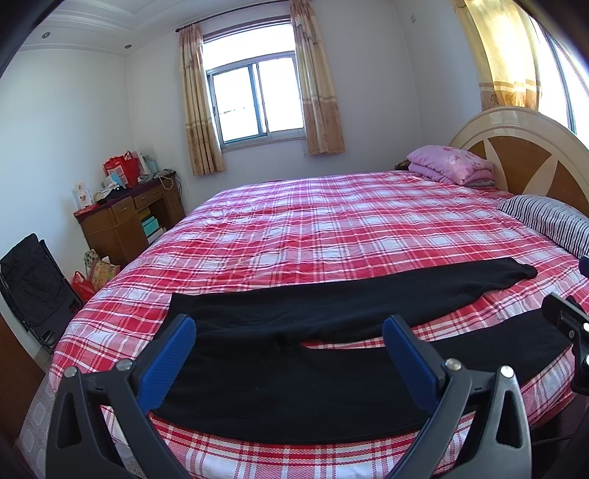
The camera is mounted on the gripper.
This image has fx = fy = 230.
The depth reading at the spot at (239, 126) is 2.2m.
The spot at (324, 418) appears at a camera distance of 0.2m.
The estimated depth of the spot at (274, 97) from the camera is 2.0m.
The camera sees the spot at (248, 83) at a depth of 1.9m.
